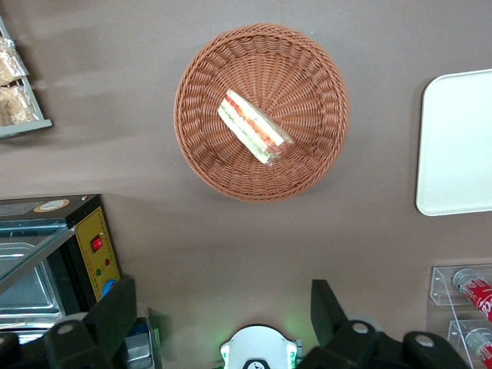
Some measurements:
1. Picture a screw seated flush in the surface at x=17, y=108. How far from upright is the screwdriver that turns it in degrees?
16
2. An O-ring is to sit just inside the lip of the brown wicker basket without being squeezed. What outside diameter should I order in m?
0.274
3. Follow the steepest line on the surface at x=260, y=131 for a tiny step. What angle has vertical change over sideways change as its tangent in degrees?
38
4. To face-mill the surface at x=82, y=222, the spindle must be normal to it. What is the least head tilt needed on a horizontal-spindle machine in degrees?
2
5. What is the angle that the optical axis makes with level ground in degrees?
70
